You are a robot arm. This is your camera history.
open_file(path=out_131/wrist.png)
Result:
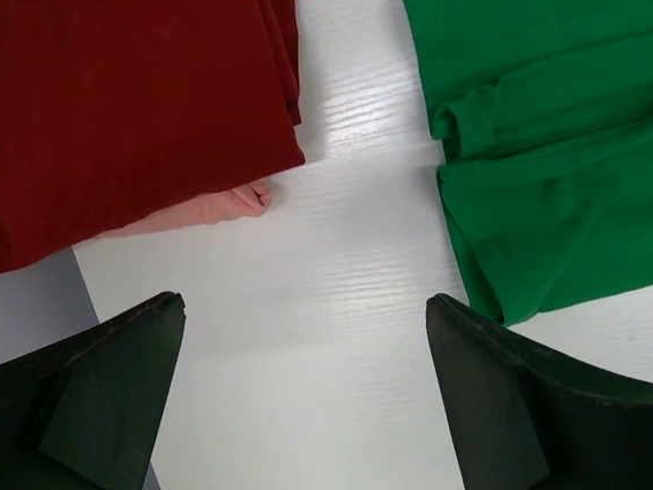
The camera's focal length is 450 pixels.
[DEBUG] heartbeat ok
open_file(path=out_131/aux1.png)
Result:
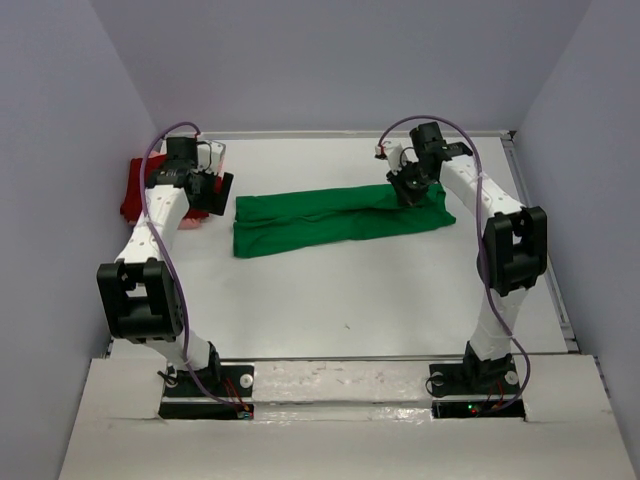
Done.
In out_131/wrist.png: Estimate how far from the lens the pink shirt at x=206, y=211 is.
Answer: 275 millimetres
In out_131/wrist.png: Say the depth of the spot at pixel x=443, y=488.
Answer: 320 millimetres
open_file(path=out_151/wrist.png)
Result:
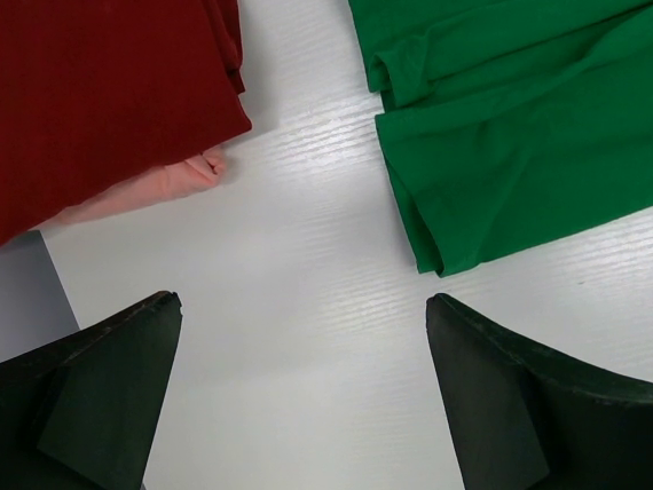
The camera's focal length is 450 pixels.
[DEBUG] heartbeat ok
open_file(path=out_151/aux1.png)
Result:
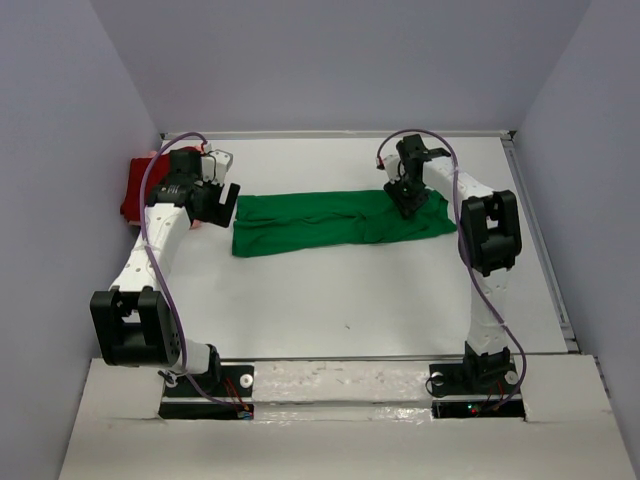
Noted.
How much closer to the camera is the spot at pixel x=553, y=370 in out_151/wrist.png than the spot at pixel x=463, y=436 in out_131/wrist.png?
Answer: 29 millimetres
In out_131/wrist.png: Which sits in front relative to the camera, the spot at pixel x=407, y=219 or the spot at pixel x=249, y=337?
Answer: the spot at pixel x=407, y=219
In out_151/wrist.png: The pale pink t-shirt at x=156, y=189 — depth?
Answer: 289 millimetres
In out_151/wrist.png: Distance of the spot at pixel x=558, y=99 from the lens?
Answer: 248 millimetres
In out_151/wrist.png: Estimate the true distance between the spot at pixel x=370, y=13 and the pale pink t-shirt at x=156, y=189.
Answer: 169 millimetres
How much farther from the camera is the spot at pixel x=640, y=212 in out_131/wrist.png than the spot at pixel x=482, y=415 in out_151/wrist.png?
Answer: 147 millimetres
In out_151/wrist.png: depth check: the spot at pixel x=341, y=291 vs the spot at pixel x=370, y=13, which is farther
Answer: the spot at pixel x=341, y=291
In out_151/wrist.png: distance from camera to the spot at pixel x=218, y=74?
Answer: 235 millimetres
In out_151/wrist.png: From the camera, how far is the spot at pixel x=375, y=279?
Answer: 297 millimetres
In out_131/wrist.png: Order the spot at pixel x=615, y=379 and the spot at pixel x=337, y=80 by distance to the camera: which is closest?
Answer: the spot at pixel x=615, y=379
